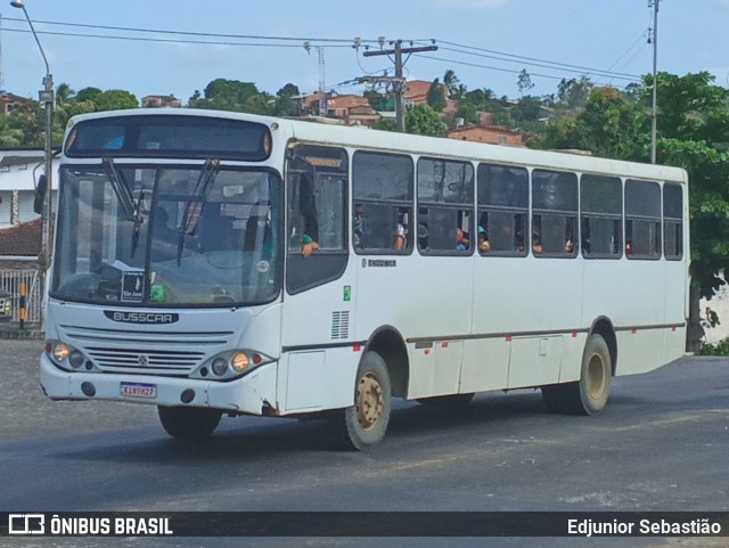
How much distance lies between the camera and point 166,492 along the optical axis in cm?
1143

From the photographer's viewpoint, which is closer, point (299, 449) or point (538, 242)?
point (299, 449)

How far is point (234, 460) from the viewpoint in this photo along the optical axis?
44.9 feet

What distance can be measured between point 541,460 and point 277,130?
13.4 feet

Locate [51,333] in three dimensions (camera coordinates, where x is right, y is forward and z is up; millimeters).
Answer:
(-2868, 13492, -543)

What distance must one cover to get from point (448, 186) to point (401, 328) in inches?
74.1

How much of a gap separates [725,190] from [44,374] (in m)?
31.9

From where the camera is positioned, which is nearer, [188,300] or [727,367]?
[188,300]

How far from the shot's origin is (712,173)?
42.3 metres

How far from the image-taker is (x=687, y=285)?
22.1 metres

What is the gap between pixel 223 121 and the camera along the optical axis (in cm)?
1331

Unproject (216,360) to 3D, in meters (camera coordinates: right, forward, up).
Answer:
(-1.28, 12.79, -0.75)

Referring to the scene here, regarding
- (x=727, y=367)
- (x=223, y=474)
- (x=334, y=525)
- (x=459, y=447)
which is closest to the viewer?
(x=334, y=525)

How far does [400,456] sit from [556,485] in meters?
2.27

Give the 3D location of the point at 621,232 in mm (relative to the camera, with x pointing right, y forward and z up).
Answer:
(3492, 20000, 558)

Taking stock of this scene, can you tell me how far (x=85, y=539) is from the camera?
9.46 meters

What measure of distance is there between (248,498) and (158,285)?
99.9 inches

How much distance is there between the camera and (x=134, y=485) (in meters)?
11.8

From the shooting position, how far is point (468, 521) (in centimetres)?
1054

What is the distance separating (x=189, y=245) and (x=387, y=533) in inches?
158

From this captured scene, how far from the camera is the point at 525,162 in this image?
1753 cm

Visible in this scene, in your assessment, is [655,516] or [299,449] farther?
[299,449]

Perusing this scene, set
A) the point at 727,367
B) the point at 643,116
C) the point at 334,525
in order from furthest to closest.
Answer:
the point at 643,116, the point at 727,367, the point at 334,525
